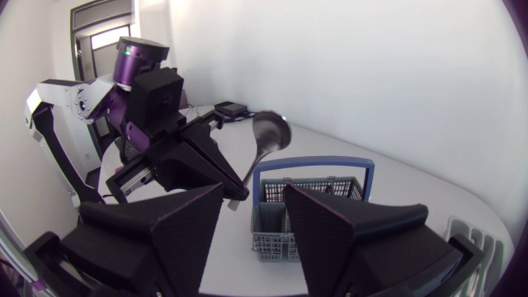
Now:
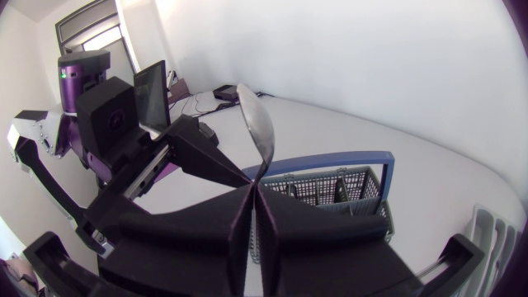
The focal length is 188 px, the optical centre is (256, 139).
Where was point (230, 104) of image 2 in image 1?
[230, 120]
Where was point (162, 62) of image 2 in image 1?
[175, 69]
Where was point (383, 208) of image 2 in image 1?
hidden
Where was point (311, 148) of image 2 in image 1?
hidden
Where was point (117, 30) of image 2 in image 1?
[126, 30]
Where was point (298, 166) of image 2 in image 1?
[301, 162]
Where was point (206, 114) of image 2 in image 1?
hidden
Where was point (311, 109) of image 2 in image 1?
[305, 132]
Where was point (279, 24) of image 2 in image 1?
[286, 52]
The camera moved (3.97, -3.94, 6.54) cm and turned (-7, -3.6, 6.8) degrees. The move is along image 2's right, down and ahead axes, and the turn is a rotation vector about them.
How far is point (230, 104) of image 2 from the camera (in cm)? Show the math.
Match in image 1: (230, 120)
Lens distortion: small
With the camera's turn undone = (230, 120) rotated by (7, 3.6, -6.8) degrees = (238, 99)
Parallax in x = 238 − 230 = 8 px, too small to triangulate
Depth ≈ 104.4 cm
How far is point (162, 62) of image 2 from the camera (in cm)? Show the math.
Match in image 1: (175, 69)
Lens distortion: too large to triangulate
Depth ≈ 78.0 cm
